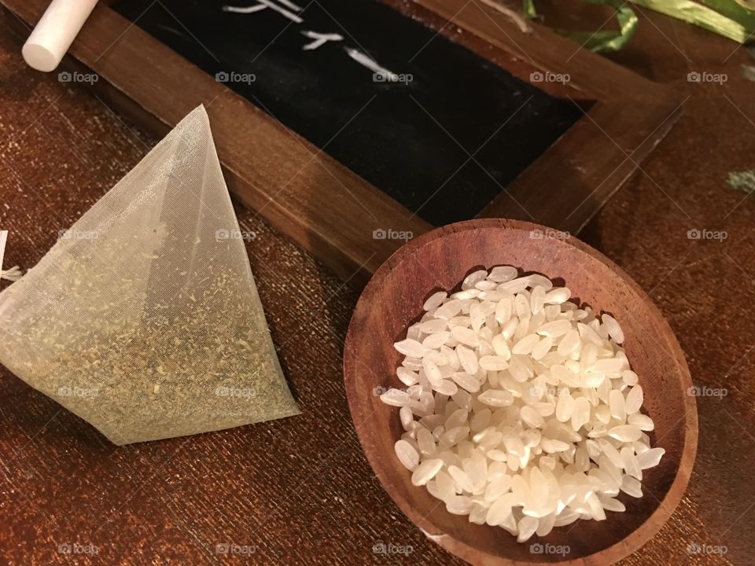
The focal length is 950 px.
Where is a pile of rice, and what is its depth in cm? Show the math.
Location: (520, 405)
Opposite edges: (428, 299), (614, 511)
Size in pixels = sqrt((614 - 428)^2 + (511 - 299)^2) = 282 px
Real size ≈ 5.0 cm
Depth = focal length * real size / size in pixels = 950 * 5.0 / 282 = 16.8 cm
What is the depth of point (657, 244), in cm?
20.6
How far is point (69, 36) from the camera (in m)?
0.210
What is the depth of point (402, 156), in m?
0.213
